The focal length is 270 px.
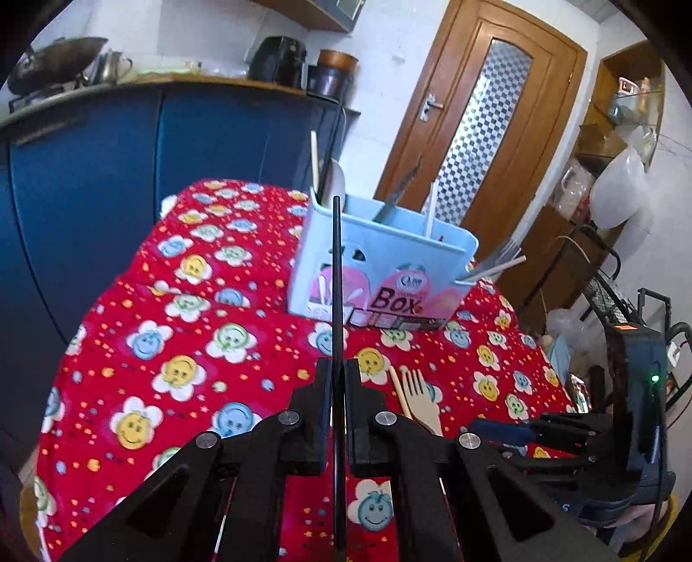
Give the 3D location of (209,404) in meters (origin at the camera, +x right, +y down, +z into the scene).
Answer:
(-0.091, 0.076, 0.160)

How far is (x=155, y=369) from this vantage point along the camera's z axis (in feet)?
0.53

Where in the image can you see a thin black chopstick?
(337, 277)

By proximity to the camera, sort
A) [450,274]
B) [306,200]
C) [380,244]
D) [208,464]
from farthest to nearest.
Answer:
1. [306,200]
2. [450,274]
3. [380,244]
4. [208,464]

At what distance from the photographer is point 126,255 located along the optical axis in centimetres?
53.7

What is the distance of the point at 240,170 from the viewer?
2.657 ft

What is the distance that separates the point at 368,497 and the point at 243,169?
0.96 metres

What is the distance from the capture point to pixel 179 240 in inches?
10.65

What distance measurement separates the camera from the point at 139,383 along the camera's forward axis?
5.78 inches

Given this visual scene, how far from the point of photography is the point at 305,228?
0.22m

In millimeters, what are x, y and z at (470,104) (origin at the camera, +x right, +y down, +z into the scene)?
(719, -1060, 1064)

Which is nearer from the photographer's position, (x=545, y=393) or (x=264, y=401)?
(x=264, y=401)

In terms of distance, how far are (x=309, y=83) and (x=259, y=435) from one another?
156.2 centimetres

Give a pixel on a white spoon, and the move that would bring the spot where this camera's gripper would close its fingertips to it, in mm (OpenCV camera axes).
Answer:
(335, 182), offset (-4, -136, 91)

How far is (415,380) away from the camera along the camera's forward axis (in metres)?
0.23

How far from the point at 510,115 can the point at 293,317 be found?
1603 mm

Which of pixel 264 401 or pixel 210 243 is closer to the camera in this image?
pixel 264 401

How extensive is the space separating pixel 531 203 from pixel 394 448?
1.68m

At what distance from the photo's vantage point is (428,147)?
1.29 meters
